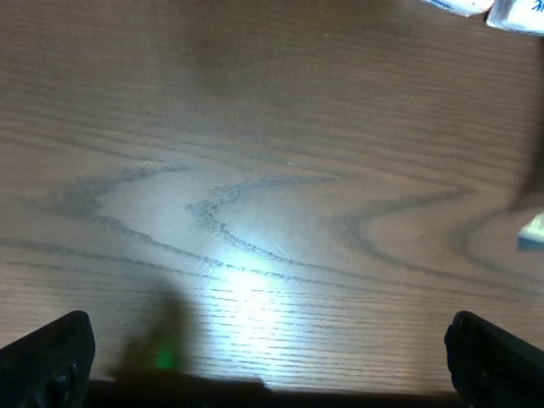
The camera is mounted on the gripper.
tool tip to the packet near [540, 17], distance please
Reply in plain English. -> Distance from the claw tips to the packet near [540, 17] is estimated at 27.5 centimetres.
